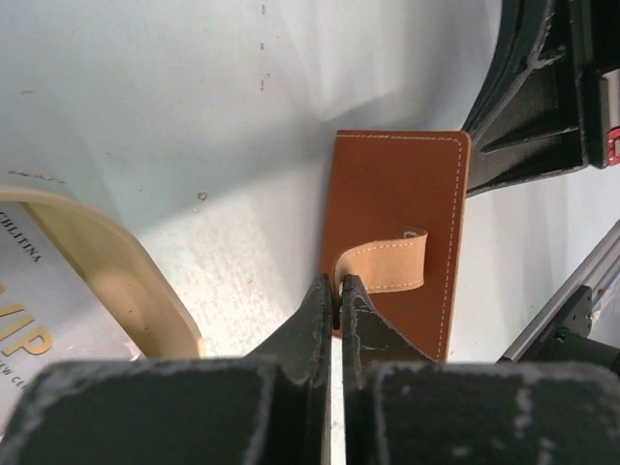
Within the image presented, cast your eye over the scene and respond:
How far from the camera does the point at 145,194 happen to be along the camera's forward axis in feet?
0.55

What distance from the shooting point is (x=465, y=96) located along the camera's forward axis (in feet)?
0.91

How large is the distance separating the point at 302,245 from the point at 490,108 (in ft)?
0.41

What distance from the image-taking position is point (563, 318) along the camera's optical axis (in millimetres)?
421

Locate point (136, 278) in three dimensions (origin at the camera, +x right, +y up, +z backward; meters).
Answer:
(-0.058, -0.015, -0.143)

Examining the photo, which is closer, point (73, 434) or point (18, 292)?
point (73, 434)

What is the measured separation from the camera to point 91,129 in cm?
15.3

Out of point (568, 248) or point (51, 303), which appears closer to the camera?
point (51, 303)

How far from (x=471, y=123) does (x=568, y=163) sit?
0.187 feet

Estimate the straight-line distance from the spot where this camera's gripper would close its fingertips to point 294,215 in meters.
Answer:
0.07

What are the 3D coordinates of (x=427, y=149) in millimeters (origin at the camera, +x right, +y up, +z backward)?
(51, 36, -177)

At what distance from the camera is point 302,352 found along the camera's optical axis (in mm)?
81

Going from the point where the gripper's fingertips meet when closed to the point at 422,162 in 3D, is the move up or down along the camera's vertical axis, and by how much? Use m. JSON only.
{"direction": "up", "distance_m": 0.049}

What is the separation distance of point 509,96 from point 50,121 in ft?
0.66

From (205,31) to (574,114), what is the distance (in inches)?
7.20

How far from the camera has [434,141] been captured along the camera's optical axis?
0.17 metres

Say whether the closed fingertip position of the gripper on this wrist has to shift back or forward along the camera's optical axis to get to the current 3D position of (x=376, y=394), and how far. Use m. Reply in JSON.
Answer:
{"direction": "back", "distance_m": 0.116}

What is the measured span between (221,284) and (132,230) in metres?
0.05

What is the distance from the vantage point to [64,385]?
1.34 inches

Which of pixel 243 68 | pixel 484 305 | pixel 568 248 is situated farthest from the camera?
pixel 568 248

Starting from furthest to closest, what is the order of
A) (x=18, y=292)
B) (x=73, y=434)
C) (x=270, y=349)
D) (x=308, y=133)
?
(x=308, y=133) > (x=18, y=292) > (x=270, y=349) > (x=73, y=434)

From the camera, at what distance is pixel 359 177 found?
0.20 metres

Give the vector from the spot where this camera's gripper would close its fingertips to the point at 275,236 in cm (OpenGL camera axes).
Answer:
(-2.7, 1.6, -5.6)

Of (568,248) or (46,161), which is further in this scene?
(568,248)

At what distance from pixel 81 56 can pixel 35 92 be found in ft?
0.06

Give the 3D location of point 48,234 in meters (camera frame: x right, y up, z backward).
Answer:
(-0.083, -0.001, -0.139)

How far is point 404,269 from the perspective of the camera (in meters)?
0.17
